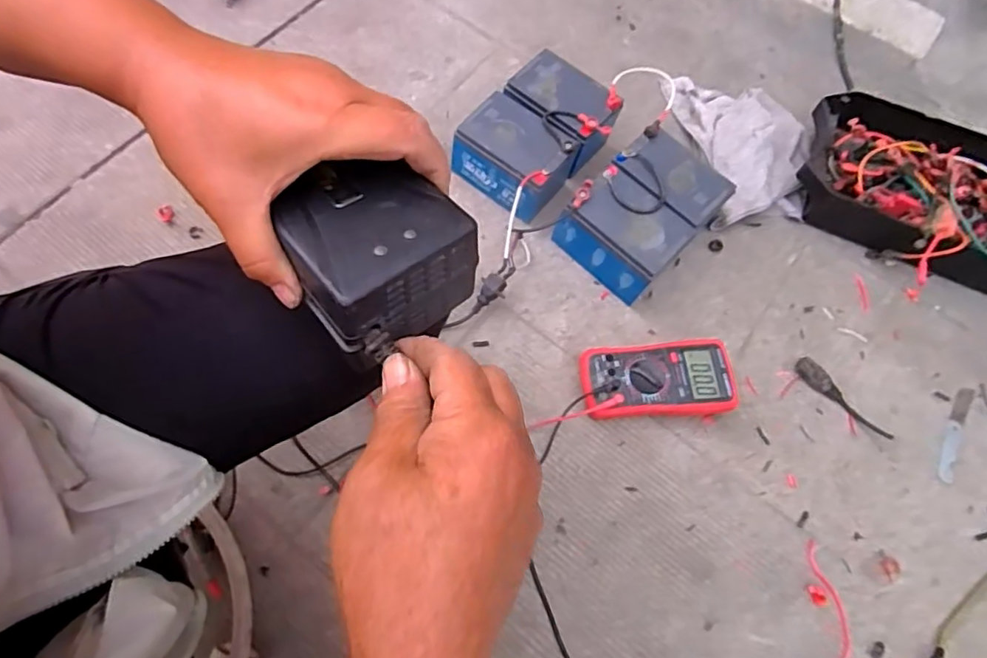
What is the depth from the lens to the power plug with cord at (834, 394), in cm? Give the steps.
Opposite edges: (797, 360), (890, 439)
Real size across the line of sight ≈ 16.2 cm
Size in the image = sqrt((890 - 797)^2 + (439 - 360)^2) = 122 px
Focal length ≈ 580 px
Distance from the camera = focal length * real size / size in the image = 580 * 16.2 / 122 = 77.0 cm
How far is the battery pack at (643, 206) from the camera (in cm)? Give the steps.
Opposite edges: (701, 155), (593, 277)
Real size across the line of sight ≈ 23.0 cm
Size in the image = sqrt((701 - 593)^2 + (277 - 155)^2) = 163 px
Distance from the camera = focal length * real size / size in the image = 580 * 23.0 / 163 = 81.8 cm
